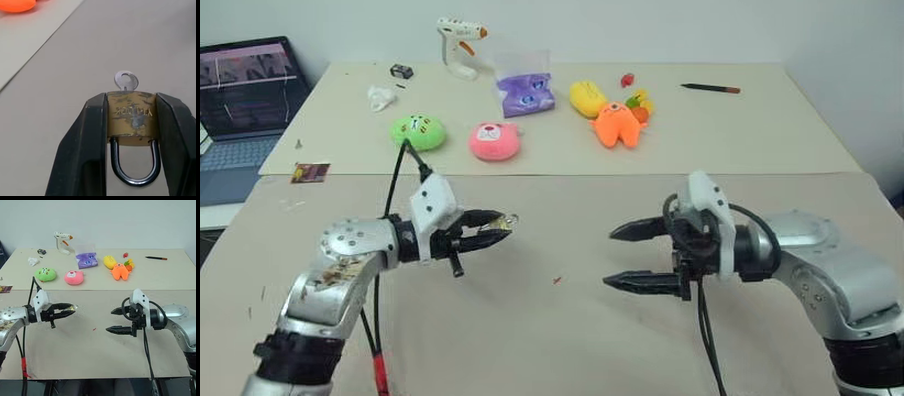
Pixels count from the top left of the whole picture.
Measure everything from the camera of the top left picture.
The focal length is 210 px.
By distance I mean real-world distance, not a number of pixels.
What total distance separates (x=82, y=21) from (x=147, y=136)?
0.271m

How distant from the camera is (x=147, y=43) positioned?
0.254 m

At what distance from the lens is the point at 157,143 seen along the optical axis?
0.286 ft

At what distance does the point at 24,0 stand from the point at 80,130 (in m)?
0.351

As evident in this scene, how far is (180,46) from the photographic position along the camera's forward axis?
24.0 cm

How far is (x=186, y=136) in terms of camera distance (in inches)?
2.50

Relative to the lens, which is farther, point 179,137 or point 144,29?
point 144,29

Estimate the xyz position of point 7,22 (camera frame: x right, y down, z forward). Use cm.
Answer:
(-14.6, -12.3, 34.4)

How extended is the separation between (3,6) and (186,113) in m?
0.376

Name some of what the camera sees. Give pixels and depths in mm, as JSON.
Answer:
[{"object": "brass padlock", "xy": [131, 117], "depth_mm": 88}, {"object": "small silver key", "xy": [125, 81], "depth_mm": 112}]

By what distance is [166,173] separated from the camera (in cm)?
7.5

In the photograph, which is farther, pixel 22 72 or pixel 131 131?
pixel 22 72

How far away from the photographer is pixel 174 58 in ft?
0.750

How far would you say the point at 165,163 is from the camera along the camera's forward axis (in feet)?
0.253

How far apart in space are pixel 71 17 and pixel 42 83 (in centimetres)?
14.1

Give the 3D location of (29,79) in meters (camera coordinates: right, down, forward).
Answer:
(-0.079, -0.022, 0.250)

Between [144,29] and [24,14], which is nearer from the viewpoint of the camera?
[144,29]

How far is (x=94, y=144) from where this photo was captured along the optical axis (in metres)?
0.064
